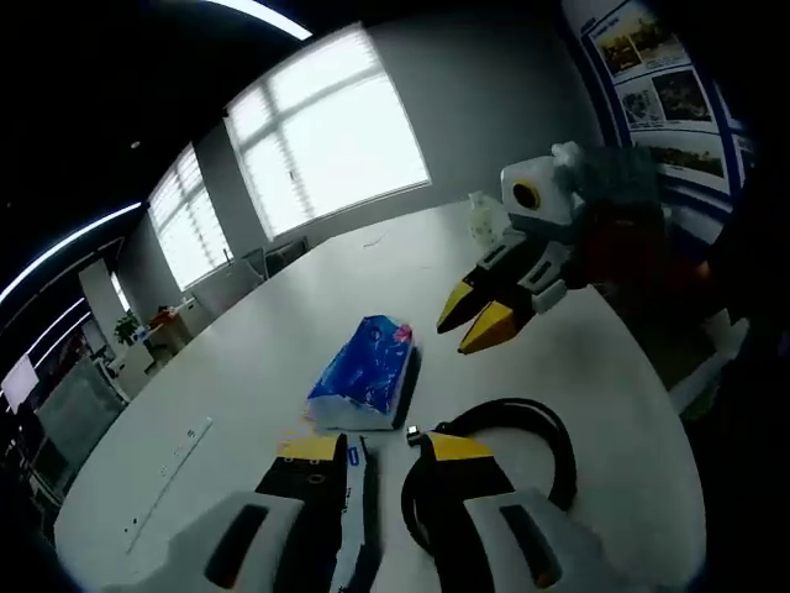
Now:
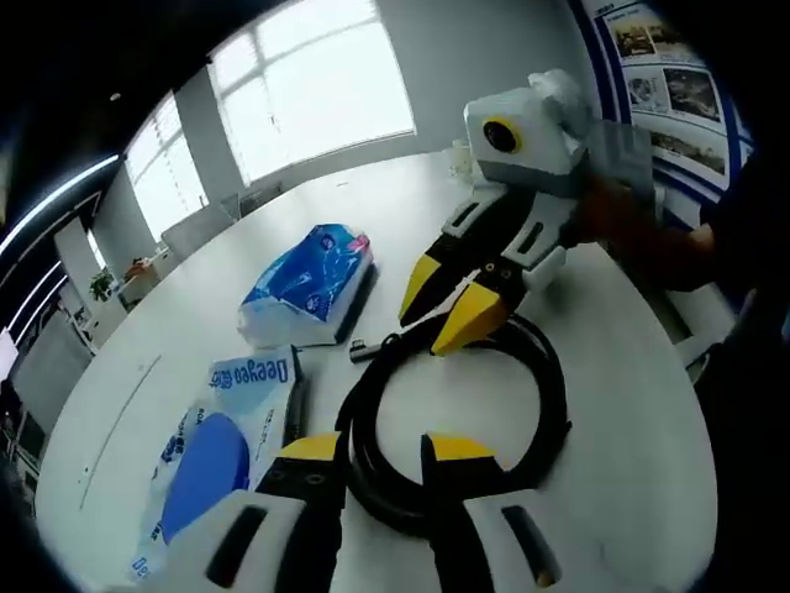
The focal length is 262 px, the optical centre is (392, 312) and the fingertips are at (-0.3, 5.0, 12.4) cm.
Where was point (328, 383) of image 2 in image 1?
[391, 463]
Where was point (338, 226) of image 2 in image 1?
[383, 317]
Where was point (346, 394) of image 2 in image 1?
[407, 473]
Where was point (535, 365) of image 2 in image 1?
[549, 436]
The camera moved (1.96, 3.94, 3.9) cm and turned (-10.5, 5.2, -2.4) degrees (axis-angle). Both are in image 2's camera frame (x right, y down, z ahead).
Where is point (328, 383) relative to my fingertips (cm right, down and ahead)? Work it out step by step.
In image 1: (391, 463)
Lens distortion: noticeable, but triangulation still works here
Corrected for the turn = (391, 463) rotated by (10.5, -5.2, 2.4) degrees = (363, 405)
Shift in x = 363 − 328 = 35 px
Pixels from centre = 363 − 392 = -29 px
Depth = (focal length × move right − pixels from centre × move ahead) / shift = (262 × 1.96 − (-29) × 3.9) / 35 = (513.52 − (-113.1)) / 35 = 626.62 / 35 = 17.9 cm
Right of the camera ≈ -4.5 cm
Down from the camera ≈ 5.1 cm
From the fingertips = (right, down, depth) − fingertips = (-4.5, 5.1, 17.9) − (-0.3, 5.0, 12.4) = (-4.2, 0.1, 5.5) cm
If I closed now, would that point be between the fingertips? no
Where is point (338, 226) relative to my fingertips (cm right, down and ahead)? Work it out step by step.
In image 1: (383, 317)
Lens distortion: too large to triangulate
Depth ≈ 26.9 cm
Right of the camera ≈ -5.8 cm
Down from the camera ≈ -9.3 cm
From the fingertips = (right, down, depth) − fingertips = (-5.8, -9.3, 26.9) − (-0.3, 5.0, 12.4) = (-5.5, -14.3, 14.5) cm
If I closed now, would that point be between the fingertips? no
